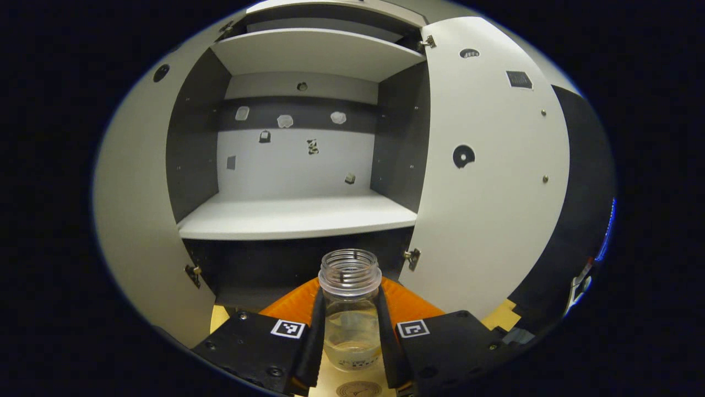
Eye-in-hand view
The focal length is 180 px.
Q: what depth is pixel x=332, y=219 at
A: 29.8cm
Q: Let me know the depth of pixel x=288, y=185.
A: 48.8cm
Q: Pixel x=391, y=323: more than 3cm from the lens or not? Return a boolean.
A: true
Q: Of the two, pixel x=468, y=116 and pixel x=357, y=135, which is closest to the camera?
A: pixel x=468, y=116
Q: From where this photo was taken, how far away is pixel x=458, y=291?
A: 21.9cm
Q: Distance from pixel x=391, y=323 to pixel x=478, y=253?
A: 20.6cm
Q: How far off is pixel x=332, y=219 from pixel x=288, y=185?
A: 25.8cm
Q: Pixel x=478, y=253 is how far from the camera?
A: 19.7cm
